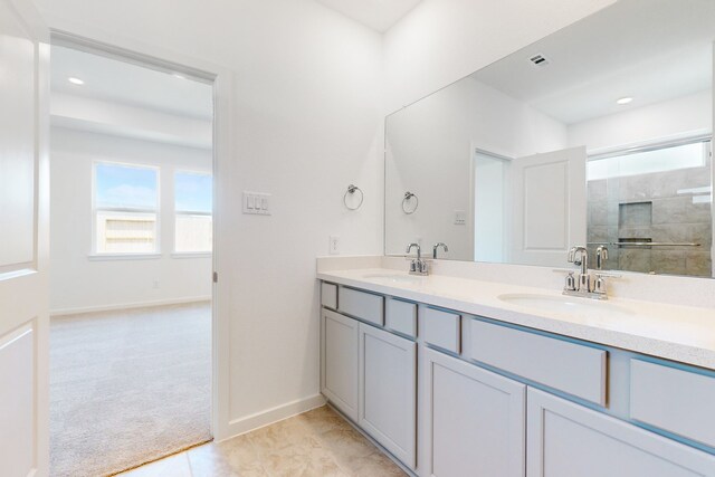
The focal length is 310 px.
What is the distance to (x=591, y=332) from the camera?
31.5 inches

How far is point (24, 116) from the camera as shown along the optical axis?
1.01 metres

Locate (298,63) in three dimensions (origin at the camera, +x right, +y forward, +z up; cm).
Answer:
(-37, 199, 111)

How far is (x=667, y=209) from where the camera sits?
1.13 m

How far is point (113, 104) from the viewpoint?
401 cm

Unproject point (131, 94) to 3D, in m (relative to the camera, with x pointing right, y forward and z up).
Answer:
(-2.73, 3.78, 1.74)

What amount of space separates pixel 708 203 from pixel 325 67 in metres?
2.03

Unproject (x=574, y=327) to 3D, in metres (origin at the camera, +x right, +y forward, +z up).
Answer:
(0.58, 0.83, -0.24)

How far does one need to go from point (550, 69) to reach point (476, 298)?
1157 mm

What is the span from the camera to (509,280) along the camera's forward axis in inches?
61.0

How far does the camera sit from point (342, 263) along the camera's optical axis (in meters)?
2.14

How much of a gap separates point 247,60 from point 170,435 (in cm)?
215

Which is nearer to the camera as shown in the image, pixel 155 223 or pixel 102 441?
pixel 102 441

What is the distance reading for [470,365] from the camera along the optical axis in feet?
3.68

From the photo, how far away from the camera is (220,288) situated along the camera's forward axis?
1698 mm

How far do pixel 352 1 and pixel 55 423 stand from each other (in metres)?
3.17

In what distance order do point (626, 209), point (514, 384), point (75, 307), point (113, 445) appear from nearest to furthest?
point (514, 384) → point (626, 209) → point (113, 445) → point (75, 307)

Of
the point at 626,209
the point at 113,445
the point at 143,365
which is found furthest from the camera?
the point at 143,365

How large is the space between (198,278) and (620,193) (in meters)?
5.49

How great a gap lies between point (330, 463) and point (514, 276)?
1280mm

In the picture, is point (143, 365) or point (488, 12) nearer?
point (488, 12)

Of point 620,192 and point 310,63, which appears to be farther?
point 310,63

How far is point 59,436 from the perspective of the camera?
5.60 ft
